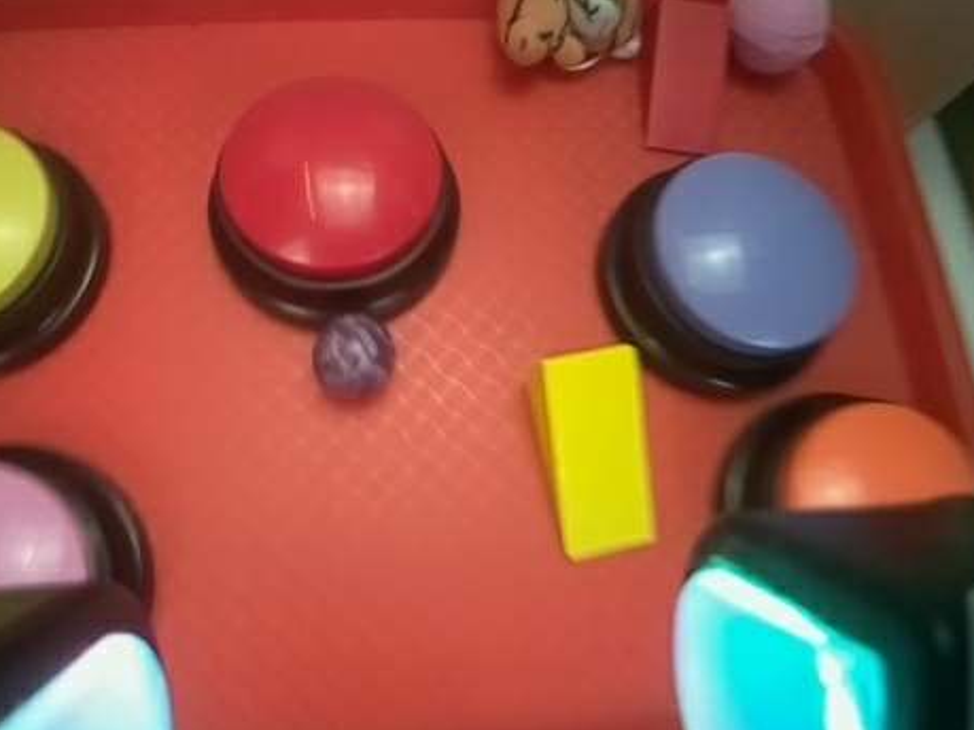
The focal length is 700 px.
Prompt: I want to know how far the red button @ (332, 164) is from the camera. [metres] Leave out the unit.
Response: 0.214

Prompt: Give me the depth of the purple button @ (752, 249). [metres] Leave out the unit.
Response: 0.218

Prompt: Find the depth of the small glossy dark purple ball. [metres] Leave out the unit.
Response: 0.213

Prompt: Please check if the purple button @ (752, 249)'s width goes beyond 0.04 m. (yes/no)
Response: yes

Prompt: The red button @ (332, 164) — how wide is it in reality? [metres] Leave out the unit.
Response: 0.070

